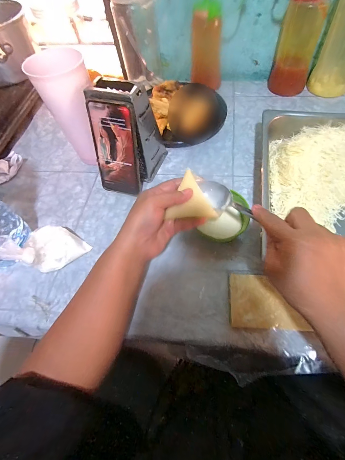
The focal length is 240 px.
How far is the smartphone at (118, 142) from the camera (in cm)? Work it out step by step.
Opposite edges: (107, 103), (125, 194)
Actual size across the line of sight: about 15.8 cm
Size in the image = sqrt((125 - 107)^2 + (194 - 103)^2) = 93 px
Distance = focal length * actual size / size in the image = 240 * 15.8 / 93 = 40.8 cm
